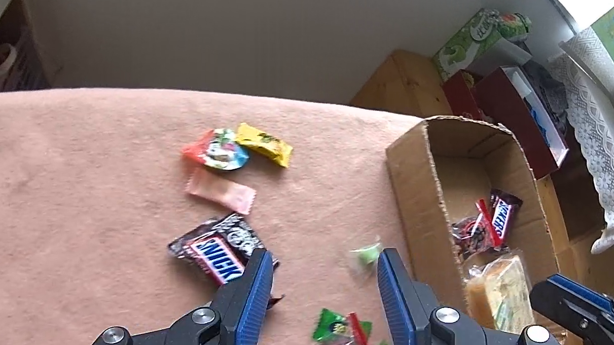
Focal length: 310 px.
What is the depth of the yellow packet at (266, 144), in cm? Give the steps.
Real size ≈ 5.1 cm
Edge pixels: (236, 128), (290, 158)
Size in the image = sqrt((290 - 236)^2 + (158 - 128)^2) = 62 px
Distance from the camera = focal length * real size / size in the image = 310 * 5.1 / 62 = 25.5 cm
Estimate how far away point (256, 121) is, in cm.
26.0
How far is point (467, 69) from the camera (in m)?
0.806
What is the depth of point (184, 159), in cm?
22.1
